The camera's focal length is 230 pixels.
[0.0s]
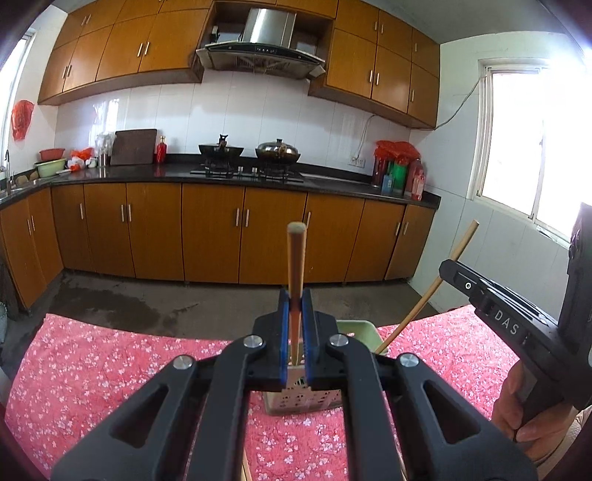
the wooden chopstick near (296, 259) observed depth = 0.10 m
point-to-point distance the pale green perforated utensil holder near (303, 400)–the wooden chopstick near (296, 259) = 0.25 m
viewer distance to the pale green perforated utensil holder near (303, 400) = 0.25 m
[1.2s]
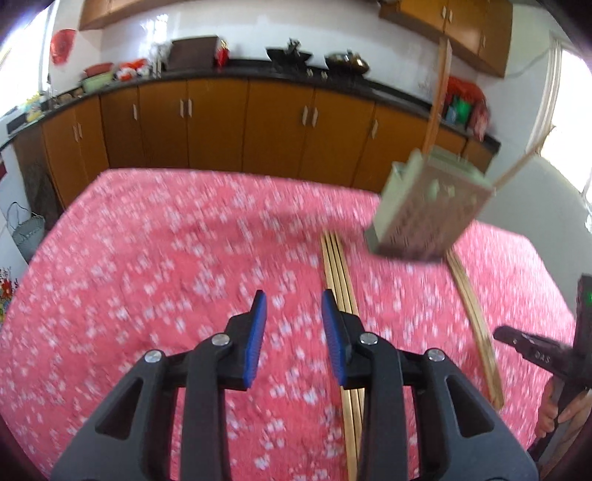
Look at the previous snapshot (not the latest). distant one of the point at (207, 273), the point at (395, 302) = The point at (395, 302)
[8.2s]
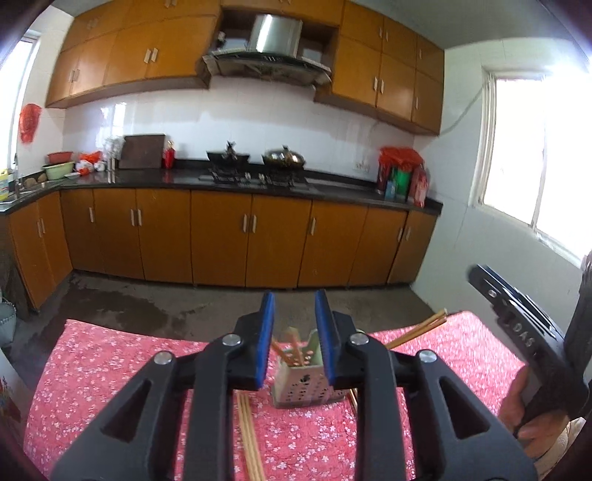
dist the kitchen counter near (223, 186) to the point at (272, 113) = 0.85 m
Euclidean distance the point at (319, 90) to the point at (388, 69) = 0.61 m
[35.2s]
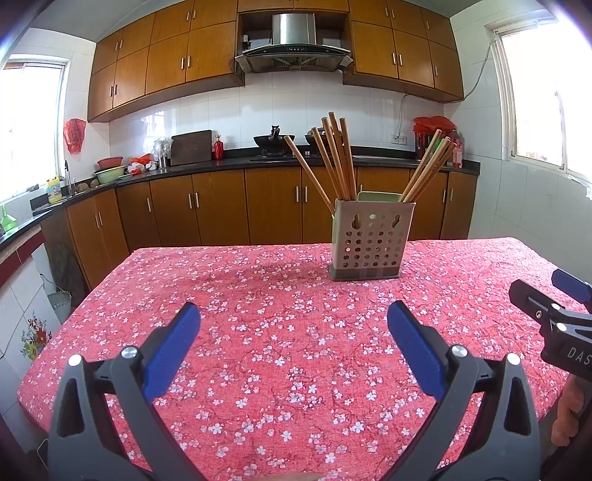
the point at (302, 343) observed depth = 0.26 m
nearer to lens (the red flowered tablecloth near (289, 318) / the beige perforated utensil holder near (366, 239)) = The red flowered tablecloth
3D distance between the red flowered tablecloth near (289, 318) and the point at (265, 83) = 2.07 m
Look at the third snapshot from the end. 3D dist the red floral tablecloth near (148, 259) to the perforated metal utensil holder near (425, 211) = 0.32 m
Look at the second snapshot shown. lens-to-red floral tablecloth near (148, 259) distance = 0.21 m
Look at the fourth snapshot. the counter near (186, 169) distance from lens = 1.44 m
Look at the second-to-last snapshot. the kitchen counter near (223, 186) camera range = 1.30 m
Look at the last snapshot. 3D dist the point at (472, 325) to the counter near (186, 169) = 1.71 m
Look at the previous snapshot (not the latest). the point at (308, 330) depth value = 1.36 m
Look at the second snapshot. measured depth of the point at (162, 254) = 0.22 m
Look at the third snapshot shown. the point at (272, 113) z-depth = 1.66 m
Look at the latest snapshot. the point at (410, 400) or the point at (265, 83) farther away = The point at (265, 83)
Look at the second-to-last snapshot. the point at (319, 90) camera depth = 1.55 m
